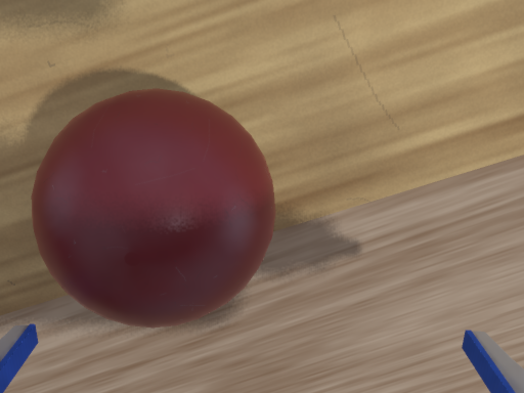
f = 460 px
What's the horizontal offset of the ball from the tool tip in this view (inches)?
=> left by 0.7
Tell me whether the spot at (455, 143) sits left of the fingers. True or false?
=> False.
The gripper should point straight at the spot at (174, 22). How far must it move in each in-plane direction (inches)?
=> left by 0.8 / up by 2.8
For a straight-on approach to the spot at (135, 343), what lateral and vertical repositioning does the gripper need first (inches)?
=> left by 1.6 / down by 1.4
